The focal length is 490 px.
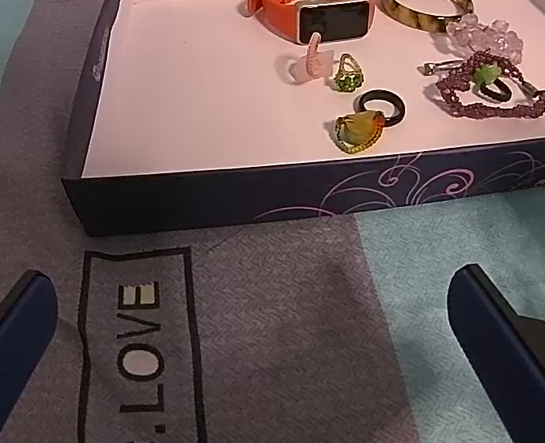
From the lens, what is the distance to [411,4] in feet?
0.933

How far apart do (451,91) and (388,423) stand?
15.9 cm

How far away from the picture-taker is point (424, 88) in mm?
231

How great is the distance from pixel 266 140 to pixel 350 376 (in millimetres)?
107

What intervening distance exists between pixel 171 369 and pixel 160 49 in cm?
17.7

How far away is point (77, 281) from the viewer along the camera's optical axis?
165 millimetres

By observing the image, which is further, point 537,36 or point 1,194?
point 537,36

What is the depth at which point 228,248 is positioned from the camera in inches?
6.98

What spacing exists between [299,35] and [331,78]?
0.033 metres

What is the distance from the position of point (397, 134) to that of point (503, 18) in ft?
0.495

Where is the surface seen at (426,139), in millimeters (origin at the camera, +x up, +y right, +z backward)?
(35, 70, -209)

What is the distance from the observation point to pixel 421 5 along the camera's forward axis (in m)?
0.284

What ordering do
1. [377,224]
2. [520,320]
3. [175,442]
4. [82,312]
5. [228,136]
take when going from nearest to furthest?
1. [520,320]
2. [175,442]
3. [82,312]
4. [377,224]
5. [228,136]

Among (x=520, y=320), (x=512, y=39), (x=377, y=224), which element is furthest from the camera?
(x=512, y=39)

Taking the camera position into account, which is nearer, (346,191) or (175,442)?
(175,442)

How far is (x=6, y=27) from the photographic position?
27.4 centimetres

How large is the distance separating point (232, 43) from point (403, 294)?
0.164 meters

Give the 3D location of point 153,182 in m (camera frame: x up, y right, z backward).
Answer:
(0.012, -0.039, -0.157)

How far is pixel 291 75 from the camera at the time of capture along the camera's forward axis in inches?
9.25

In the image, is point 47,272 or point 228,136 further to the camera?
point 228,136

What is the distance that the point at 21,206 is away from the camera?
0.184m

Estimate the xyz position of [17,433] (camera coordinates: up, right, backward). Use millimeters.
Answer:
(-72, -79, -130)

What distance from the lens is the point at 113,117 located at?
216 millimetres
